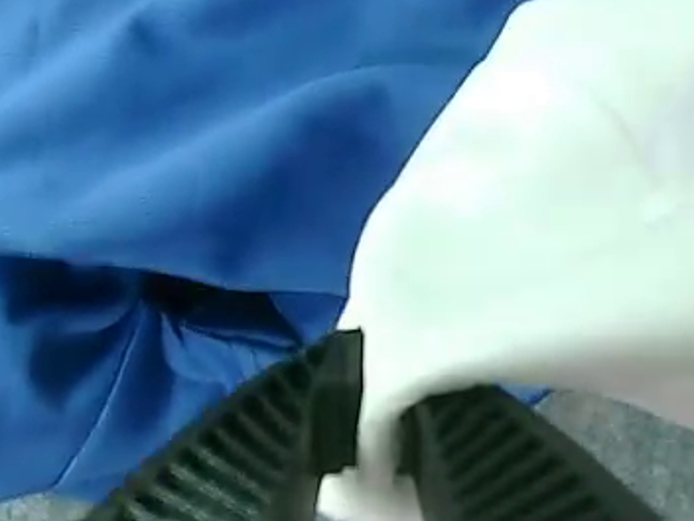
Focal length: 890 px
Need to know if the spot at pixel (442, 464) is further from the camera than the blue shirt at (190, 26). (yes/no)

No

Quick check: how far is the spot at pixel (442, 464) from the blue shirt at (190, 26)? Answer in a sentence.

A straight line from the spot at pixel (442, 464) to the blue shirt at (190, 26) would be 146 mm long.

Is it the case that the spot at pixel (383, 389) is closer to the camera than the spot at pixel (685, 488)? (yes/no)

Yes

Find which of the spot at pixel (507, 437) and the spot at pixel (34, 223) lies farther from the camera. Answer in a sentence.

Between the spot at pixel (507, 437) and the spot at pixel (34, 223), the object deeper in the scene is the spot at pixel (34, 223).

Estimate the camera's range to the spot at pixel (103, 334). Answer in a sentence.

The distance from the camera to the spot at pixel (103, 334) is 232 mm.

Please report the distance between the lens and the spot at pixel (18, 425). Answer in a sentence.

The distance between the camera and the spot at pixel (18, 425) comes out to 230 mm.

